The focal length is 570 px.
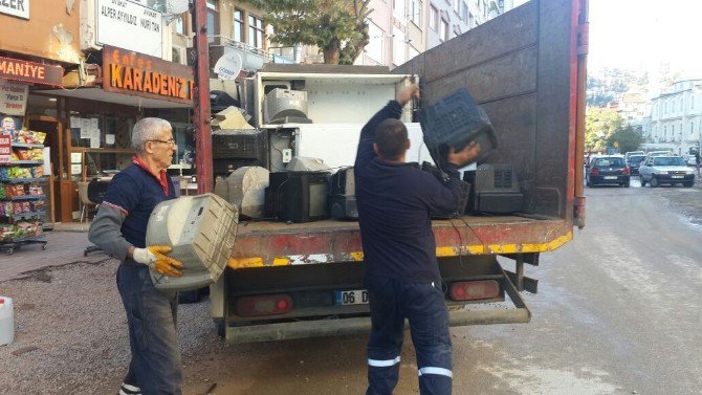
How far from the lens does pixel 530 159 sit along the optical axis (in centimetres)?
434

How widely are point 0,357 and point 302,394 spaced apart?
2.65m

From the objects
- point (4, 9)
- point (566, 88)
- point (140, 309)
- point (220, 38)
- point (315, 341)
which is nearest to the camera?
point (140, 309)

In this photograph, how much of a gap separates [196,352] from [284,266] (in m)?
1.60

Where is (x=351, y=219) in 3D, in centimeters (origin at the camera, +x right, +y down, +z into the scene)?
(0, 16, 407)

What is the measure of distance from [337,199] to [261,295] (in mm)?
880

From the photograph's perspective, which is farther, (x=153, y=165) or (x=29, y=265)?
(x=29, y=265)

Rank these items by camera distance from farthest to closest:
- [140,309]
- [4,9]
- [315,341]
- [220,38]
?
[220,38]
[4,9]
[315,341]
[140,309]

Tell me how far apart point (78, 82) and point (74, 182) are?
2.64 metres

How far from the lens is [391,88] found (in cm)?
698

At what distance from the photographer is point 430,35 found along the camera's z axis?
116 feet

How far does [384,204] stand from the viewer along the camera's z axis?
10.3 feet

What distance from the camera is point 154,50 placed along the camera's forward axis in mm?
13617

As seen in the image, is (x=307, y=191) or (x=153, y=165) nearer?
(x=153, y=165)

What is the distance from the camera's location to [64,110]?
12.7 meters

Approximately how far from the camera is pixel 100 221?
2.96 meters

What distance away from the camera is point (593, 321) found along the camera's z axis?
5582 mm

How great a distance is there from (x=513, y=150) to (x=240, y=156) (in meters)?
2.74

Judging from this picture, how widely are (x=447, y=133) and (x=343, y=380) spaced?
1940 mm

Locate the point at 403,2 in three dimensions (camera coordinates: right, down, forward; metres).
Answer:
(2.80, -10.30, 30.09)

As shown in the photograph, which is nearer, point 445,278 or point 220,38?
point 445,278

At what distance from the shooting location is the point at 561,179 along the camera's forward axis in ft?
12.9

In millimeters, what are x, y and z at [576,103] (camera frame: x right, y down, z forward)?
(1509, -630, 3803)
